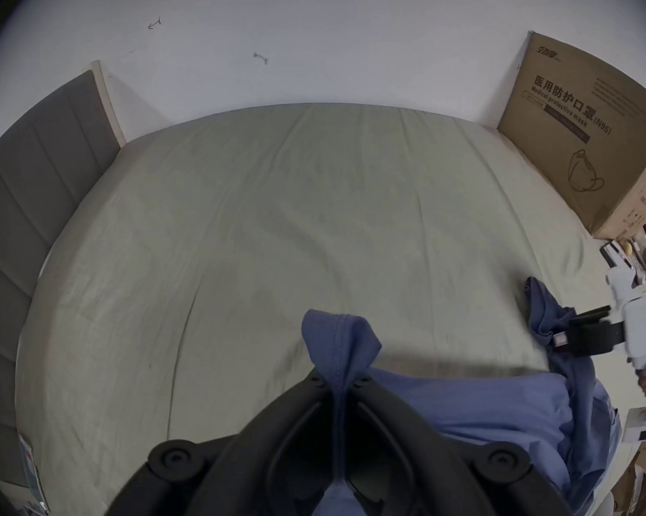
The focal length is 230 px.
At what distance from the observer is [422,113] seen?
2.072 feet

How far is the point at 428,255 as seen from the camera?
0.281 meters

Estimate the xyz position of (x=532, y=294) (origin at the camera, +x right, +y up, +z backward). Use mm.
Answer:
(277, -46, -221)

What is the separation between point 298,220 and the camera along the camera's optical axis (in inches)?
12.38

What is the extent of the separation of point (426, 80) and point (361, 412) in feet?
2.905

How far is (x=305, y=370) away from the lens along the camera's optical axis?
20.2 centimetres

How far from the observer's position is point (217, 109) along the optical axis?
624 mm

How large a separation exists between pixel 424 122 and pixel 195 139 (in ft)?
2.129

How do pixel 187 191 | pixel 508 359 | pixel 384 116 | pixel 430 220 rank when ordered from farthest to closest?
pixel 384 116
pixel 187 191
pixel 430 220
pixel 508 359

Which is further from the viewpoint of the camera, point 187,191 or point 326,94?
point 326,94

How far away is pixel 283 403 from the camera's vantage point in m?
0.074

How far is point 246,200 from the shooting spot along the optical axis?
1.122ft

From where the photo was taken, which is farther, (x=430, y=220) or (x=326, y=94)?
(x=326, y=94)

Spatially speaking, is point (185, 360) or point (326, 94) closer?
point (185, 360)

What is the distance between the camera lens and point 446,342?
21.4cm

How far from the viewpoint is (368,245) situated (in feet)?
0.946

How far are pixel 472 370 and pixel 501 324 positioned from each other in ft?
0.254

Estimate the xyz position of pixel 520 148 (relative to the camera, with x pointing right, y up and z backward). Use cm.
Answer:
(72.4, 42.4, -58.8)

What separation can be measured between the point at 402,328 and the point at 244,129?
0.570 metres

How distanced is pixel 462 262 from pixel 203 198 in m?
0.410

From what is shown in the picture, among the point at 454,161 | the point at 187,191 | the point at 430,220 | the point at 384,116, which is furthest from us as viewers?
the point at 384,116

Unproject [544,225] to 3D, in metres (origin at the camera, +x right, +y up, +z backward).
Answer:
(0.458, 0.074, -0.331)

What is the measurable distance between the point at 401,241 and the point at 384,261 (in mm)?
44
